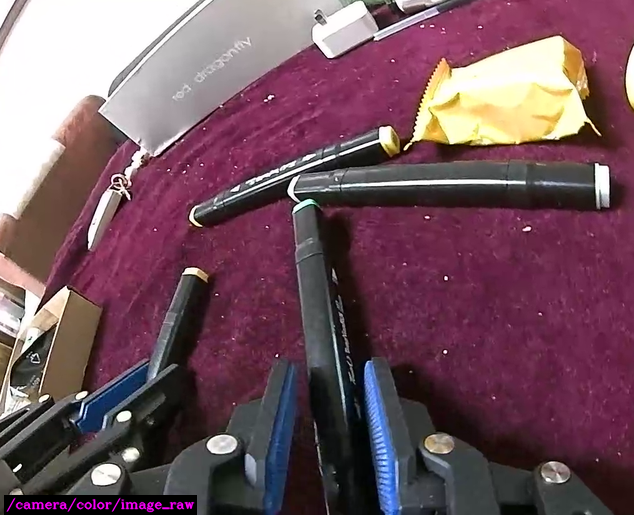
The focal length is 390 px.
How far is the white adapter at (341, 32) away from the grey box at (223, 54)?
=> approx. 5.0 inches
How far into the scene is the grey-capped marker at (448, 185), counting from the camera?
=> approx. 5.3 inches
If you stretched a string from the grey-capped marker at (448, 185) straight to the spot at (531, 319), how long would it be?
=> approx. 2.3 inches
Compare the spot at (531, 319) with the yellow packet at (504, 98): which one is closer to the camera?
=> the spot at (531, 319)
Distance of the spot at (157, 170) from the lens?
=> approx. 15.8 inches
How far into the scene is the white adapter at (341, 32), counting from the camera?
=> approx. 10.3 inches
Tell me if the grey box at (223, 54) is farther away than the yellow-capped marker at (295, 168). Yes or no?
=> yes
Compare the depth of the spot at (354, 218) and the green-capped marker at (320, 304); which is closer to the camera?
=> the green-capped marker at (320, 304)
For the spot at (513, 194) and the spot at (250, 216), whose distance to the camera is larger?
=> the spot at (250, 216)
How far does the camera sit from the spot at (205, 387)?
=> approx. 6.8 inches
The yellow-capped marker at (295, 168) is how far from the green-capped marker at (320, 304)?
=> approx. 3.4 inches
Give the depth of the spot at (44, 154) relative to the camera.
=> approx. 50.4 inches
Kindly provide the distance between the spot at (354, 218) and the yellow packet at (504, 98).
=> approx. 3.3 inches
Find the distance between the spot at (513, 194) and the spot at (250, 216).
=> approx. 5.9 inches
